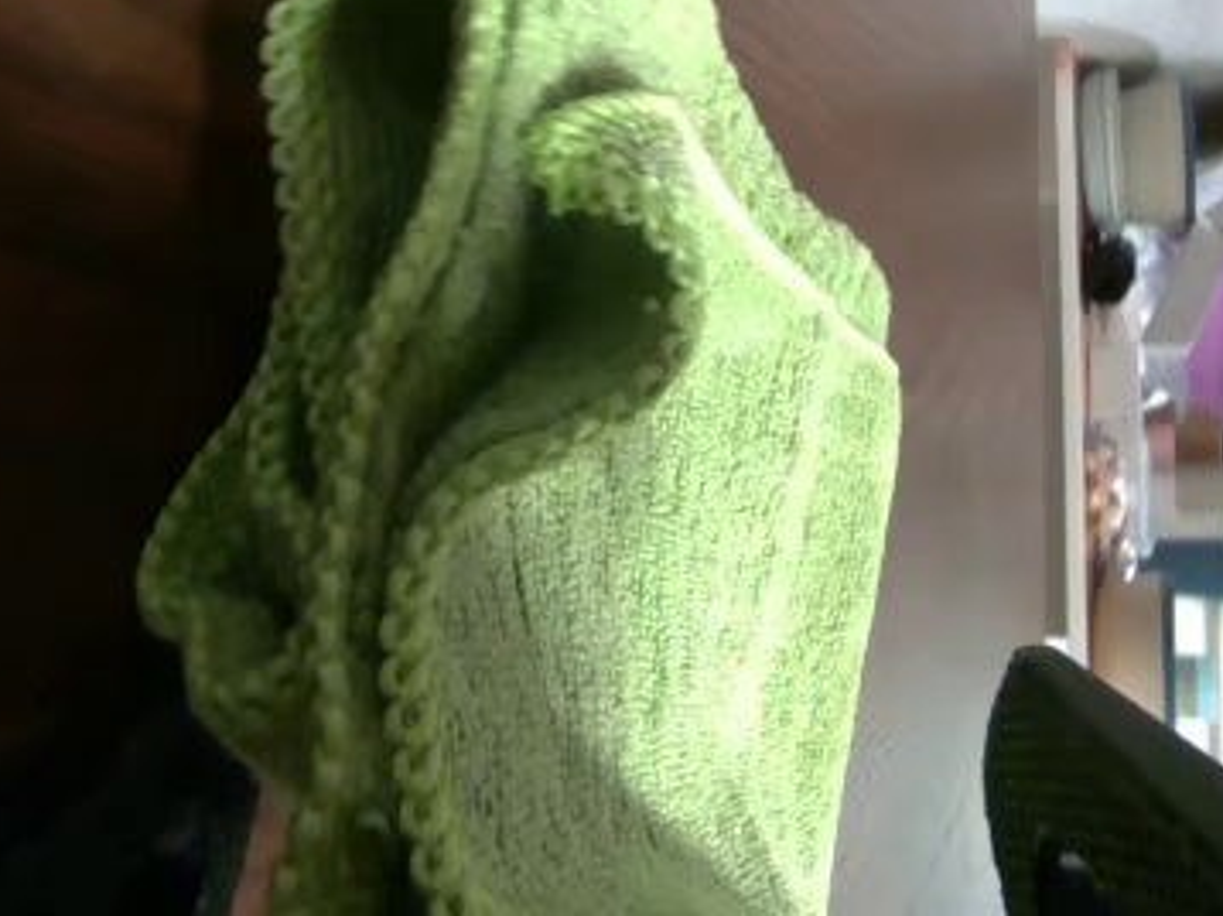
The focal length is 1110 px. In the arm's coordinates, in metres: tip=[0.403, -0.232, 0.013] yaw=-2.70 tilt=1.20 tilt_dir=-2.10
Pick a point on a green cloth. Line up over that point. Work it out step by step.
Green cloth: pixel (514, 562)
Where the gripper would land: (546, 688)
Offset right in the picture ≈ -0.006 m
Offset up in the picture ≈ 0.012 m
Picture right, in the arm's axes = (cos(yaw), sin(yaw)) = (cos(-2.70), sin(-2.70)) = (-0.904, -0.427)
Picture up, in the arm's axes = (-sin(yaw), cos(yaw)) = (0.427, -0.904)
Move = offset right × picture right + offset up × picture up = -0.006 × (-0.904, -0.427) + 0.012 × (0.427, -0.904) = (0.011, -0.008) m
Target = tip + move = (0.403, -0.232) + (0.011, -0.008) = (0.414, -0.240) m
Distance to move = √(0.011² + (-0.008)²) = 0.014 m
Lined up before the move (within 0.02 m)? 0.014 < 0.02, so yes
